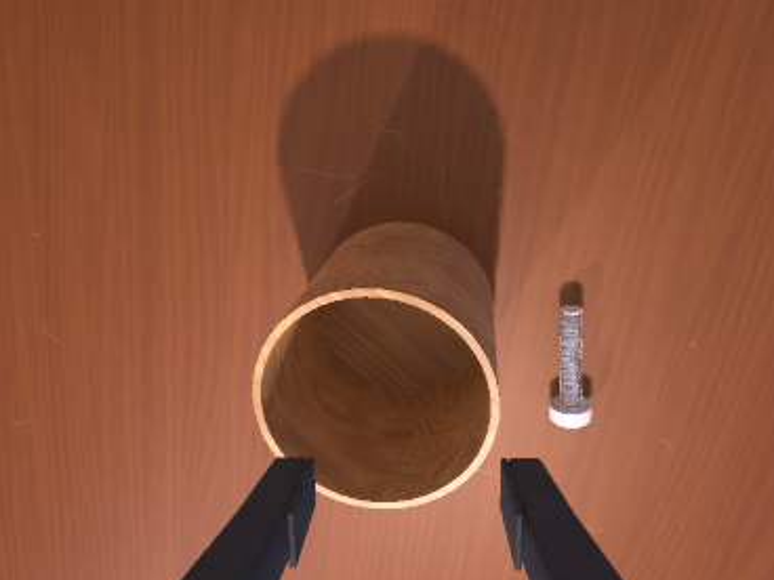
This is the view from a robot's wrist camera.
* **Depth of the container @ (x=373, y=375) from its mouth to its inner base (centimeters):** 9
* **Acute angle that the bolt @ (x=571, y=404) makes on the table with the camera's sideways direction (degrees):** 85
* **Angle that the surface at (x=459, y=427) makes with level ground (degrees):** 90
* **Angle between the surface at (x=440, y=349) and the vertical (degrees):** 90
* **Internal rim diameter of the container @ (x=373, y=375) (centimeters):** 8
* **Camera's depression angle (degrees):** 69
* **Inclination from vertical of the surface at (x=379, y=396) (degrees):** 1
